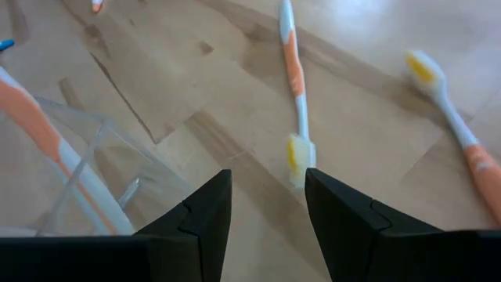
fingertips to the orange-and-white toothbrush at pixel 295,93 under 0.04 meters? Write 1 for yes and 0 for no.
0

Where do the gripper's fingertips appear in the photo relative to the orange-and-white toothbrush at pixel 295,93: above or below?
below

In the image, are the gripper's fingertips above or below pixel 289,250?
above

